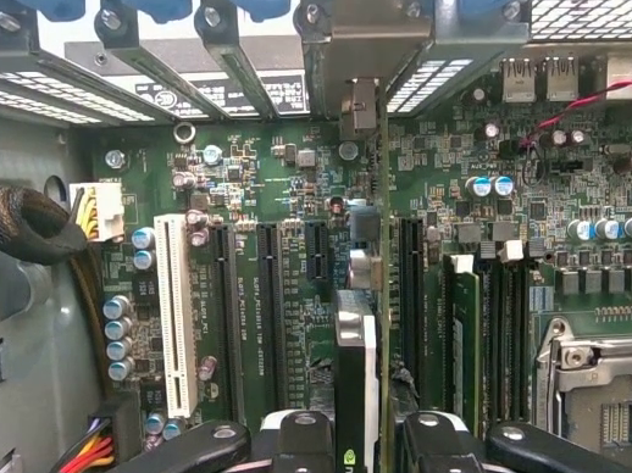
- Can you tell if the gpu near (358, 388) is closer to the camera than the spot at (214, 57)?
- nope
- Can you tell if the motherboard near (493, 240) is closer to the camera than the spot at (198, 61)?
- nope
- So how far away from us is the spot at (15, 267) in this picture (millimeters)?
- The camera is 166 mm from the spot at (15, 267).
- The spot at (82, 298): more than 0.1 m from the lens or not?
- yep
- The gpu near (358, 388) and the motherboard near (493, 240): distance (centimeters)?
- Looks like 10.0 cm.
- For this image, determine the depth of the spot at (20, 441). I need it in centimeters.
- 16.7 cm.
